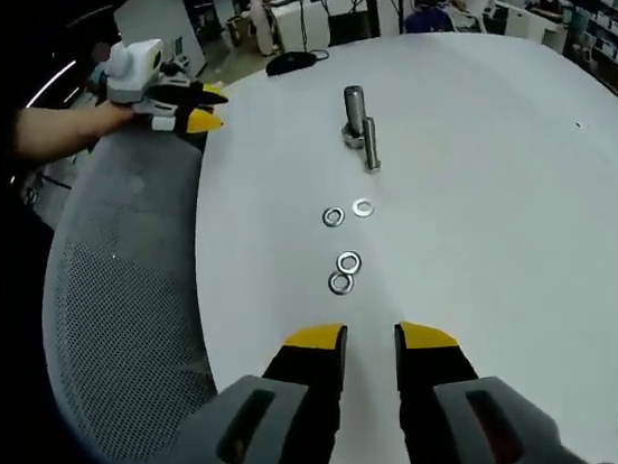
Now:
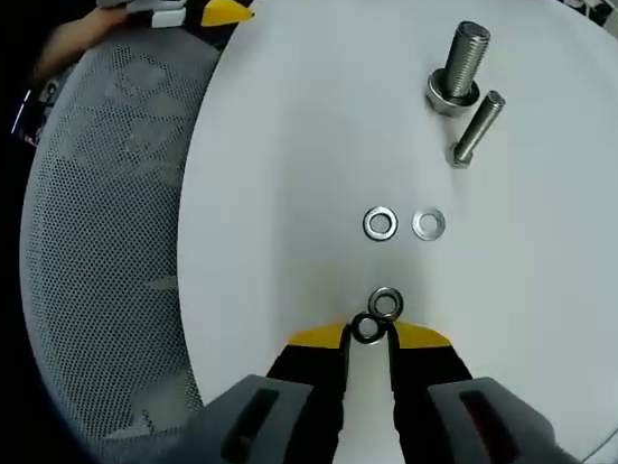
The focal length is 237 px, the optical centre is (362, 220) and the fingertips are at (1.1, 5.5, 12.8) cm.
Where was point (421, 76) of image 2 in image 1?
[338, 130]
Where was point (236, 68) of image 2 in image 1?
[219, 162]
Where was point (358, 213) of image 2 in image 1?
[319, 215]
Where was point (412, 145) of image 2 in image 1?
[341, 170]
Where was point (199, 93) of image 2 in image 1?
[191, 187]
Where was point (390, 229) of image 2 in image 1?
[340, 217]
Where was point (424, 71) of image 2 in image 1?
[339, 126]
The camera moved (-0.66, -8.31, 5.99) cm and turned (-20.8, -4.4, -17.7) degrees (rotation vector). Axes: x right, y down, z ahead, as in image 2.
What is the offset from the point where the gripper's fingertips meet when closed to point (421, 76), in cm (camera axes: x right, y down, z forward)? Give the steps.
In image 1: (338, 130)
Lens distortion: too large to triangulate
Depth ≈ 15.4 cm
Right of the camera ≈ 4.6 cm
Down from the camera ≈ -11.1 cm
Offset = (right, down, depth) − fingertips = (4.6, -11.1, 15.4) − (1.1, 5.5, 12.8) = (3.5, -16.6, 2.6) cm
Between the fingers? no
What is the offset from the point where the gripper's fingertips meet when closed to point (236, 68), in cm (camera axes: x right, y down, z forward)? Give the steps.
In image 1: (219, 162)
Lens distortion: too large to triangulate
Depth ≈ 17.2 cm
Right of the camera ≈ -12.3 cm
Down from the camera ≈ -14.9 cm
Offset = (right, down, depth) − fingertips = (-12.3, -14.9, 17.2) − (1.1, 5.5, 12.8) = (-13.4, -20.4, 4.4) cm
Between the fingers? no
